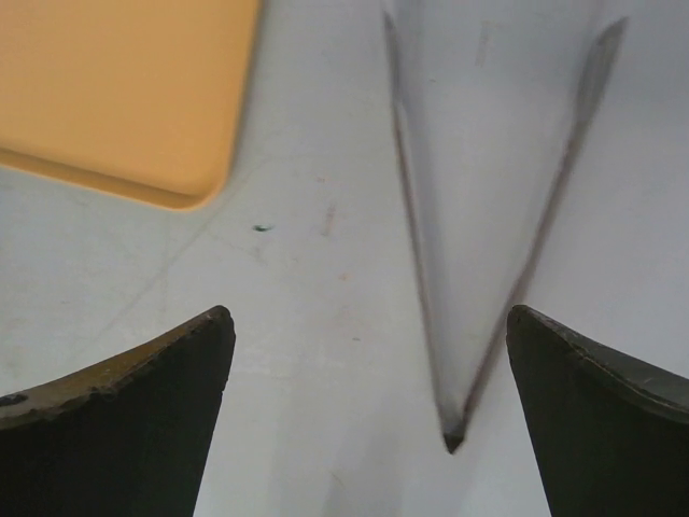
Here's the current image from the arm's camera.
Q: What is the projected distance from the fingertips to the yellow tray near 72,91 along the approach direction? I need it in millimetres.
A: 199 mm.
Q: gripper to the yellow tray near 72,91: go left or go right?
A: Left.
